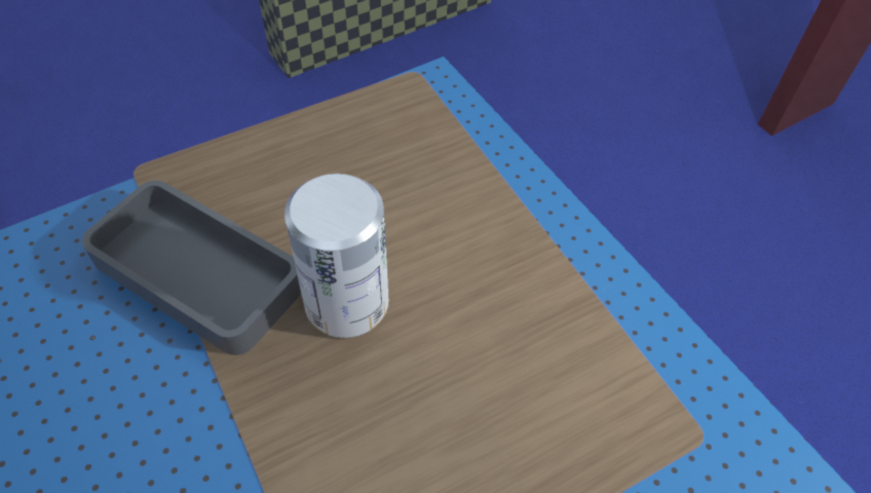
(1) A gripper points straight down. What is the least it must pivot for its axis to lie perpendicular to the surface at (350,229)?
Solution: 0 deg
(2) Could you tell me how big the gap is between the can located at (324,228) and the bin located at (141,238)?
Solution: 6 mm
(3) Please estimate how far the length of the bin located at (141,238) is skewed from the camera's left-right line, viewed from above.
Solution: 33 deg
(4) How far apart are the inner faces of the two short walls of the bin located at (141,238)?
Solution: 155 mm
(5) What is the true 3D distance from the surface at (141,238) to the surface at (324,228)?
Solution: 219 mm
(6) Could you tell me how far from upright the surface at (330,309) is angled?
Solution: 0 deg
